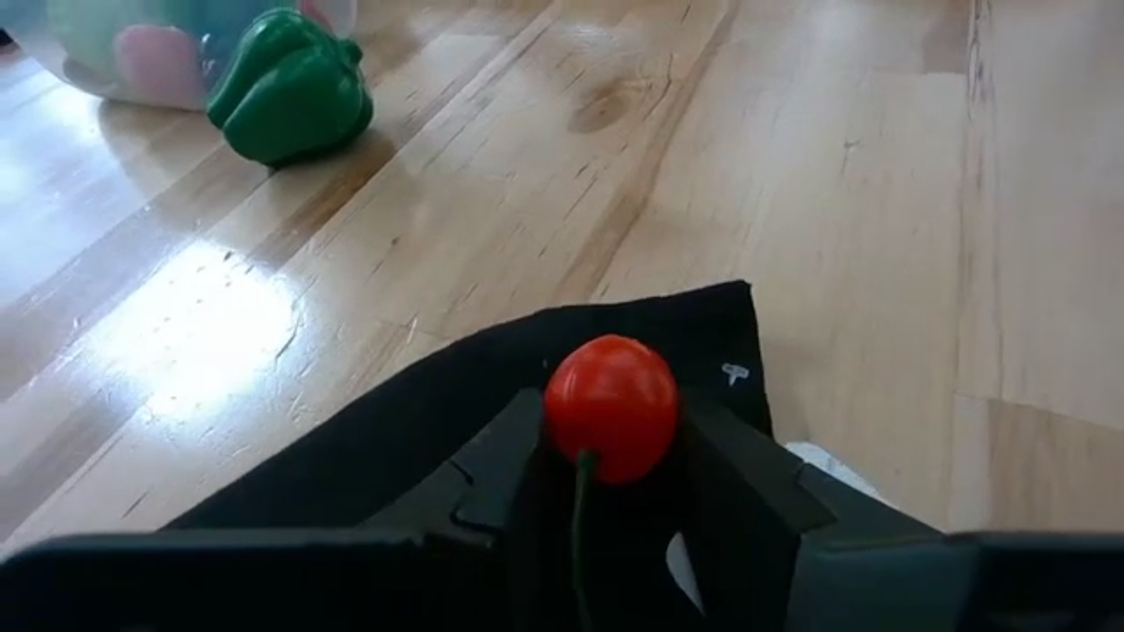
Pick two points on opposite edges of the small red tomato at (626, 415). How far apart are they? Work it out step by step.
Actual size ≈ 2.2 cm
Opposite edges: (559, 365), (668, 447)
Size in the image = √((668 - 559)² + (447 - 365)²) = 136 px
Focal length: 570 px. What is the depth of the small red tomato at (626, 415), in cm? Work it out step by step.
Depth = focal length · actual size / size in the image = 570 · 2.2 / 136 = 9.2 cm
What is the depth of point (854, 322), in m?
0.122
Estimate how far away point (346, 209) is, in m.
0.188
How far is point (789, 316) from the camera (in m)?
0.126
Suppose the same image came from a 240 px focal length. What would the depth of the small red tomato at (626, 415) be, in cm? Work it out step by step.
Depth = focal length · actual size / size in the image = 240 · 2.2 / 136 = 3.9 cm
